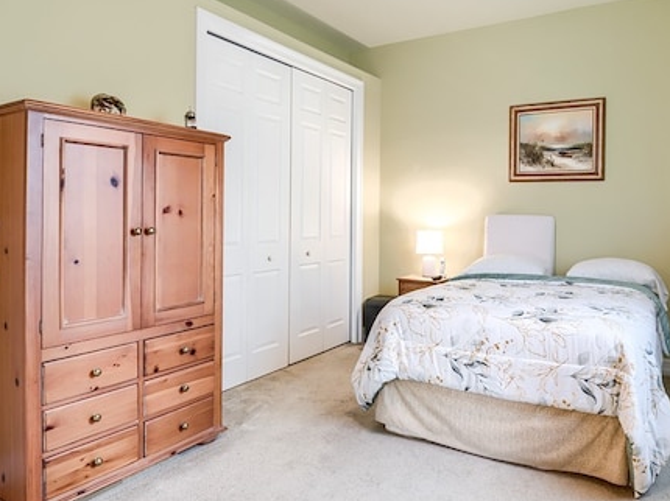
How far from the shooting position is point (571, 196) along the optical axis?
13.0 ft

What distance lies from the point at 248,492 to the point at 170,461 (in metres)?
0.51

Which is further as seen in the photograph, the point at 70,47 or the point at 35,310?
the point at 70,47

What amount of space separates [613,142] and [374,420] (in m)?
2.88

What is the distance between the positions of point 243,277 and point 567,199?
2.73 m

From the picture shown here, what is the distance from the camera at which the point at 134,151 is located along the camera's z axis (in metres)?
2.29

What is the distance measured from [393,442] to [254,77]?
261 cm

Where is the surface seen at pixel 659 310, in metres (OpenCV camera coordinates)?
(2.16, 0.40, 3.09)

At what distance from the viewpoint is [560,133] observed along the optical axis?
3.98 m

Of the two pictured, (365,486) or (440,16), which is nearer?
(365,486)

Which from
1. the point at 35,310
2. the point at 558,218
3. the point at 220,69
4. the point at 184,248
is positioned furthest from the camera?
the point at 558,218

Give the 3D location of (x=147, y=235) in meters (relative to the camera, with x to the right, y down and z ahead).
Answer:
(-0.86, -0.08, 2.37)

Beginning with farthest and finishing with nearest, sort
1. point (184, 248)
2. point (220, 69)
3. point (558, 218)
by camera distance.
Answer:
point (558, 218)
point (220, 69)
point (184, 248)

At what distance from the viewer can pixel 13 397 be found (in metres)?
2.09

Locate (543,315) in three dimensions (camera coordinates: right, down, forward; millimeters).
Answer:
(1070, 329, 2446)

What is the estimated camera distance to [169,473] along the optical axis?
2.44 metres

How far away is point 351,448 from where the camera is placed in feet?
8.63

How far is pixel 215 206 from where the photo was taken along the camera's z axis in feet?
8.73

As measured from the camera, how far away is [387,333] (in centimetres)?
273

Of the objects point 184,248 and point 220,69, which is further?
point 220,69

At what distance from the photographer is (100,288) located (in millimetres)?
2234

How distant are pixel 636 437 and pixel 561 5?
338 cm

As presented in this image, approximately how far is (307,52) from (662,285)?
3.28m
